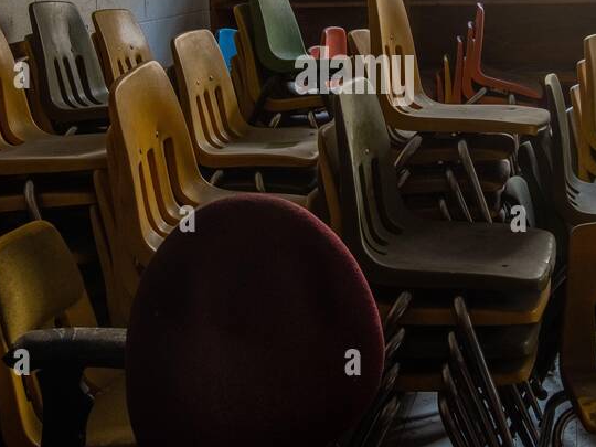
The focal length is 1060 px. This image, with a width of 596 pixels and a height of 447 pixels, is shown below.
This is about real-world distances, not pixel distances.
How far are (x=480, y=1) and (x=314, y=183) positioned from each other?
2357 millimetres

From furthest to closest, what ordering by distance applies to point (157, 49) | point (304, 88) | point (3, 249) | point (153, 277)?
1. point (157, 49)
2. point (304, 88)
3. point (3, 249)
4. point (153, 277)

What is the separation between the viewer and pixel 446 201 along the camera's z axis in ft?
10.3

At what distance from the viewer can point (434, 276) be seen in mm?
2149

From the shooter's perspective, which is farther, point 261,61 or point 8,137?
point 261,61

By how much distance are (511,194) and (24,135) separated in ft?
4.49

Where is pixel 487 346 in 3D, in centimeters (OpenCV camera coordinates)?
(40, 25, 223)

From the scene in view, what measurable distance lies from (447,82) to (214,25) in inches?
62.4

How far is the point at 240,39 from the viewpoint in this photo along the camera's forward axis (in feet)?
13.9

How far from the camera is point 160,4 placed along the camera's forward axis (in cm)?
478

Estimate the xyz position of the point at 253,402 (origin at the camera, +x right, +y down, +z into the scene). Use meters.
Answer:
(-0.06, 0.23, 1.39)

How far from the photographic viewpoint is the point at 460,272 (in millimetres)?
2157

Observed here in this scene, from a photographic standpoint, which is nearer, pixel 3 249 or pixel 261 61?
pixel 3 249

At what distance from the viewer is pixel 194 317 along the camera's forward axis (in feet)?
4.50

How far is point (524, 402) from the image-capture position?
2.90m

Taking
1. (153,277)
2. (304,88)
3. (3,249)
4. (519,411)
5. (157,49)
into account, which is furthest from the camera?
(157,49)

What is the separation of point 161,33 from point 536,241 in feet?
9.26

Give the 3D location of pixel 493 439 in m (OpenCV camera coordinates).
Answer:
(0.43, 0.48, 2.38)

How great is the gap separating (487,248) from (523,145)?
2.83ft

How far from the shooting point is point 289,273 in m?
1.39

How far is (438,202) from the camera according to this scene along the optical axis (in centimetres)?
333

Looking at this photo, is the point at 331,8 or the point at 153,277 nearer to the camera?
the point at 153,277

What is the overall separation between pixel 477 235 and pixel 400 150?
643 millimetres
